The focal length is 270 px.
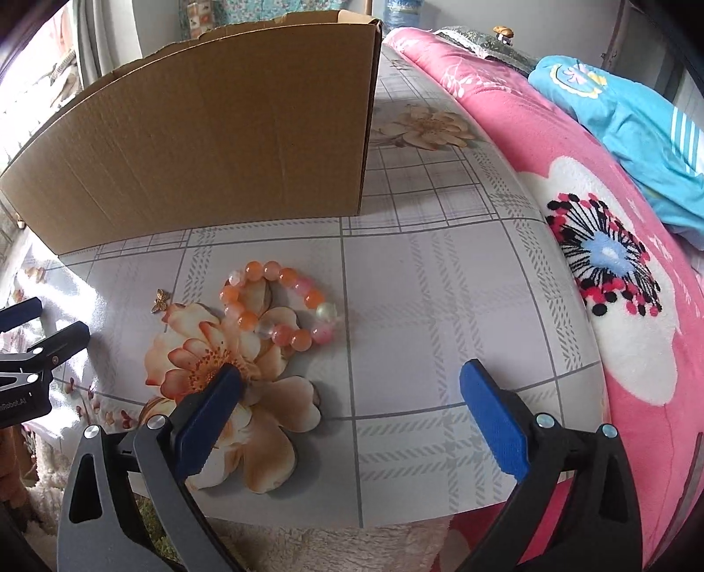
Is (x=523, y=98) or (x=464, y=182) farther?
(x=523, y=98)

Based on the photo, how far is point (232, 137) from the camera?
3.94 inches

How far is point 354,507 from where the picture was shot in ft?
0.285

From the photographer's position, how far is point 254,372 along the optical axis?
115mm

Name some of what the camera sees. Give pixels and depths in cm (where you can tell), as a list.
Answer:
- small gold butterfly charm (161, 300): 13.0 cm
- pink flowered blanket (593, 263)
- flowered tablecloth (440, 308): 12.4 cm
- blue garment (637, 131)
- cardboard box (211, 145): 10.2 cm

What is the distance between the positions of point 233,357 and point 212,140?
10.3cm

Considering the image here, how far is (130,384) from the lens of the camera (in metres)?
0.105

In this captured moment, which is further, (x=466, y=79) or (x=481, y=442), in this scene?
(x=466, y=79)

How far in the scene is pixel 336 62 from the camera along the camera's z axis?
0.076 metres

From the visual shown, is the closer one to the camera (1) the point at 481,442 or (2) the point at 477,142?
(1) the point at 481,442

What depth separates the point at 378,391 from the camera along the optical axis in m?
0.111

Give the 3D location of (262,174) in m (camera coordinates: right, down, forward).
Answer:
(-0.044, -0.059, 0.123)

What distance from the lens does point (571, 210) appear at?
0.494 feet

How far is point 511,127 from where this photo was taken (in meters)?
0.208

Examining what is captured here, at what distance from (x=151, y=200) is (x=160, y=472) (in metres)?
0.146

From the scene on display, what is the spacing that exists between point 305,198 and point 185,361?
0.108 m

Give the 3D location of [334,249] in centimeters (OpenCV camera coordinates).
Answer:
(-0.8, -2.3, 14.9)

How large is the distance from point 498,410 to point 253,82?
0.150 meters
